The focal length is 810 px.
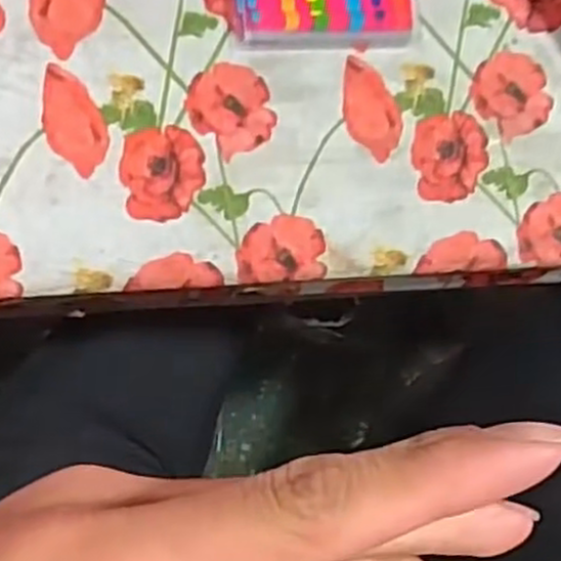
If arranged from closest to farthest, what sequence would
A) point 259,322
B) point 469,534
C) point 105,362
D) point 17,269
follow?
point 469,534, point 17,269, point 105,362, point 259,322

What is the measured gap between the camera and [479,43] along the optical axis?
0.383 meters

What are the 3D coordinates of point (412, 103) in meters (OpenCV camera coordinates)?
(0.061, -0.081, 0.378)

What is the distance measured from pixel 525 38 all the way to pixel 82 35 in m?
0.203

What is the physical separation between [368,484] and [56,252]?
0.818 ft

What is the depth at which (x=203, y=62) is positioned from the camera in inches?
14.47

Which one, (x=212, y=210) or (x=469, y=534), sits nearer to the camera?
(x=469, y=534)

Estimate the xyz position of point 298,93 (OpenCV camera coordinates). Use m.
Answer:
(0.008, -0.084, 0.373)

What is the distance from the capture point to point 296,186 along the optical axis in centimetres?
36.9

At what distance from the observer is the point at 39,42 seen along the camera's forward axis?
0.359m

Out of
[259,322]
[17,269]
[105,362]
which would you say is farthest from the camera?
[259,322]

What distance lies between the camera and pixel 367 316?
1.120 meters

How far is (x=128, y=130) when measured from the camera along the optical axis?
361 mm

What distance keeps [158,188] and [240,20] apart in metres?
0.083

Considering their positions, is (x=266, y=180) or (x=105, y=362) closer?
(x=266, y=180)

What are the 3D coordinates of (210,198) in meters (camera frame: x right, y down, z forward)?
(-0.031, -0.036, 0.364)

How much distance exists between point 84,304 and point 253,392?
0.725m

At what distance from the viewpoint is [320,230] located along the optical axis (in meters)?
0.369

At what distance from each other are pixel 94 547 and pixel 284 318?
3.203 feet

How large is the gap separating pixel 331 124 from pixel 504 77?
0.086 meters

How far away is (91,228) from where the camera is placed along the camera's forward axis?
356 millimetres

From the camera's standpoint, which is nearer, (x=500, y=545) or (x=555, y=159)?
(x=500, y=545)

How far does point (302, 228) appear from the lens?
0.368 metres
